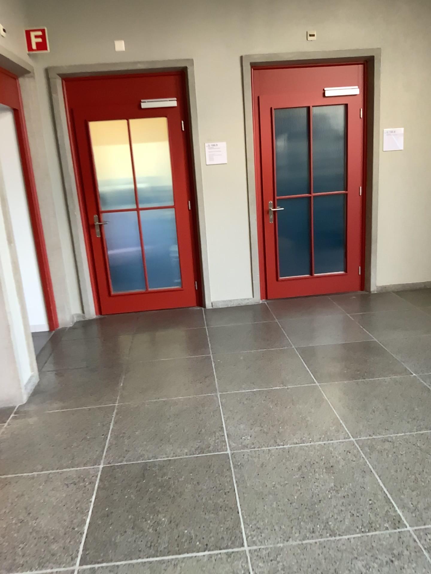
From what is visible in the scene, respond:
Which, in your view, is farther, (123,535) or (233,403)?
(233,403)

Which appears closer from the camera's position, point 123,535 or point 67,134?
point 123,535

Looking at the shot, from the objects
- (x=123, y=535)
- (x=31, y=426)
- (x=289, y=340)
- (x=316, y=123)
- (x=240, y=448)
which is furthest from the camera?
(x=316, y=123)

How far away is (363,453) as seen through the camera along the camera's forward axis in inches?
99.6

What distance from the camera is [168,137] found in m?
4.80

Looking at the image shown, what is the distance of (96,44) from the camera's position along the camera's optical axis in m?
4.47

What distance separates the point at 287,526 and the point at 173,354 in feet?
6.81

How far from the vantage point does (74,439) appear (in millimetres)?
2850

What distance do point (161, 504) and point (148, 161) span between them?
11.4 feet

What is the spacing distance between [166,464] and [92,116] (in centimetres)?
349

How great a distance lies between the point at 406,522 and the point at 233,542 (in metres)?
0.74

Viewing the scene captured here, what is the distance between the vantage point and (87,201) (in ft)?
16.0

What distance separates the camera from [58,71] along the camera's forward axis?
4.51m

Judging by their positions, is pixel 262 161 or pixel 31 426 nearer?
pixel 31 426

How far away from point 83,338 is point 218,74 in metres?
2.83

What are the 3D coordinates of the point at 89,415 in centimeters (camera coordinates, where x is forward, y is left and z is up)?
(312, 82, -84)

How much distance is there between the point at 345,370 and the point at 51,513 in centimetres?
217

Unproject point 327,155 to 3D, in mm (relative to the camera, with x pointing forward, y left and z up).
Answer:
(4926, -1140, 1339)

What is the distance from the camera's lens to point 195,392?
3.30 meters

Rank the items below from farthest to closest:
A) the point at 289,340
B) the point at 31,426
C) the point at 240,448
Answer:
1. the point at 289,340
2. the point at 31,426
3. the point at 240,448

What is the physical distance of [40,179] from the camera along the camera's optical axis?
4555 millimetres

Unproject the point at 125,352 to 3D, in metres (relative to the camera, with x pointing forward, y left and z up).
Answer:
(4.09, 0.77, -0.57)

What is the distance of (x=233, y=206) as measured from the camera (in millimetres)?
4934
